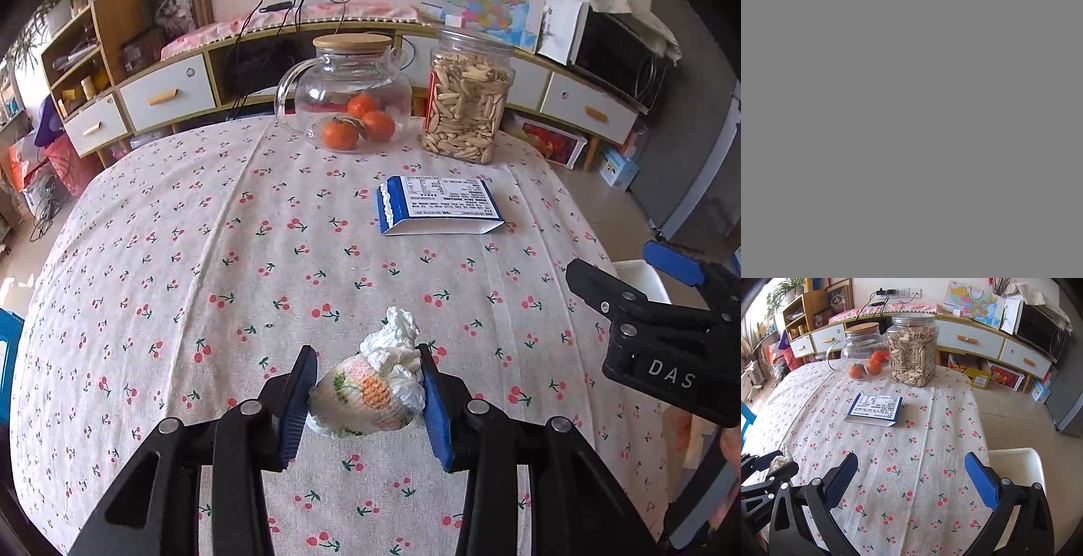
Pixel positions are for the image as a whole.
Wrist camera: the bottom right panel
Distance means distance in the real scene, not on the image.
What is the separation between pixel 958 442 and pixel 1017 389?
103.1 centimetres

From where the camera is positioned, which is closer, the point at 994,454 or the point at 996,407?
the point at 994,454

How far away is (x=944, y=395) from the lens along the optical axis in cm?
26.5

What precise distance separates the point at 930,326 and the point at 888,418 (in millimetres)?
186

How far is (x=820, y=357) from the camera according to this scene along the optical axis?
865mm

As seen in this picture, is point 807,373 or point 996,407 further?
point 996,407

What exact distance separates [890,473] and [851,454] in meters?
0.087

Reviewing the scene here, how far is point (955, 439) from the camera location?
20.5 cm

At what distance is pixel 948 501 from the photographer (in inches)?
5.67

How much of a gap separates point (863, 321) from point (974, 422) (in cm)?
90.8

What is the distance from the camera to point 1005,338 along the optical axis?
53.4 centimetres

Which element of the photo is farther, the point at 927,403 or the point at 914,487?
the point at 927,403

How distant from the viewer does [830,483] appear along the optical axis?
6.4 cm

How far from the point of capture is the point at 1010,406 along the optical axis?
2.284ft

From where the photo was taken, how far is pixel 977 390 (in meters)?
0.767

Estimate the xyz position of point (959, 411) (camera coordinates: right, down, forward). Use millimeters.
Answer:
(91, -12, 245)

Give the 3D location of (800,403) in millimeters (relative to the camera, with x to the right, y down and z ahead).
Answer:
(-295, -39, 253)
